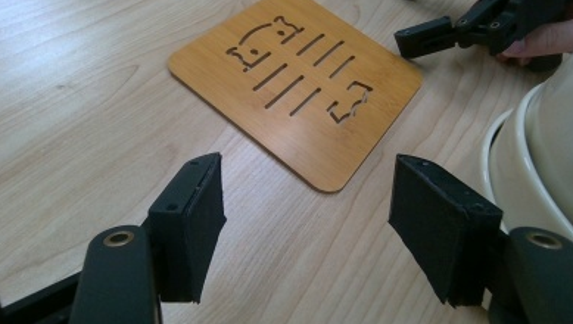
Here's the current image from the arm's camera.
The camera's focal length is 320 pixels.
estimated depth of the orange slotted wooden trivet near (296,83): 8.6 in
camera range to the spot at pixel (72,171): 6.4 in
camera depth of the spot at pixel (16,103): 6.9 in
